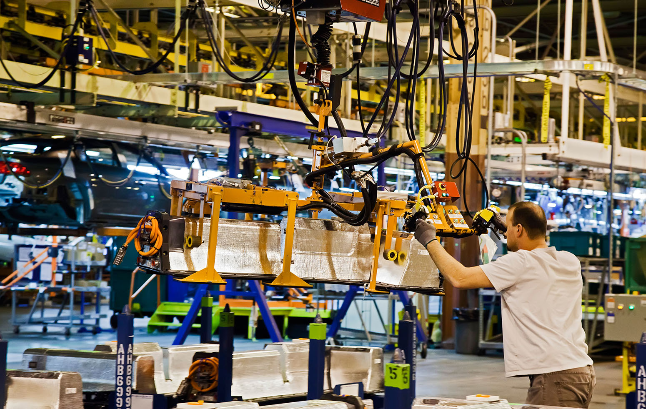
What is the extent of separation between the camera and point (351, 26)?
10.9 m

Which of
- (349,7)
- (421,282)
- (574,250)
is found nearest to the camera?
(349,7)

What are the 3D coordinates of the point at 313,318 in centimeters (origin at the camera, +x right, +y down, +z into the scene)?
(-15, 170, 1200)

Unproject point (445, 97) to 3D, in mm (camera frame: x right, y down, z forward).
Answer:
(698, -611, 4578)

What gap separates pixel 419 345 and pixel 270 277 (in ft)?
18.8

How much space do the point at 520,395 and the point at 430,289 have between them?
2.95 meters

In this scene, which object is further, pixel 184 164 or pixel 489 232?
pixel 184 164

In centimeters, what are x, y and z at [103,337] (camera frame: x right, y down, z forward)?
(-328, 198, 1198)

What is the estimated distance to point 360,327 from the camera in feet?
45.0

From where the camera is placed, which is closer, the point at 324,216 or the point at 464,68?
the point at 464,68

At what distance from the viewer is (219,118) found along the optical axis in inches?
352

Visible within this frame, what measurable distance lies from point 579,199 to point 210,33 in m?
9.98

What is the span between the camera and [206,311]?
6.77 meters

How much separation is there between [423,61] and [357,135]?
324 centimetres

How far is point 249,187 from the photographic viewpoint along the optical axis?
5.15m

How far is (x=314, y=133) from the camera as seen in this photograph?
5008mm

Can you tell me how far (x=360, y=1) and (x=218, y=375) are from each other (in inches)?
103

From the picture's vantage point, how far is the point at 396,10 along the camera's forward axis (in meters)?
4.72

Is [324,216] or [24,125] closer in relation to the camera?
[24,125]

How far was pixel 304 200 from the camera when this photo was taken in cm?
520

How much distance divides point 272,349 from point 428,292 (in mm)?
1654

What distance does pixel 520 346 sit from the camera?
3711 mm

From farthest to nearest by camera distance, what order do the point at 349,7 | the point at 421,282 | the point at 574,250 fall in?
the point at 574,250, the point at 421,282, the point at 349,7
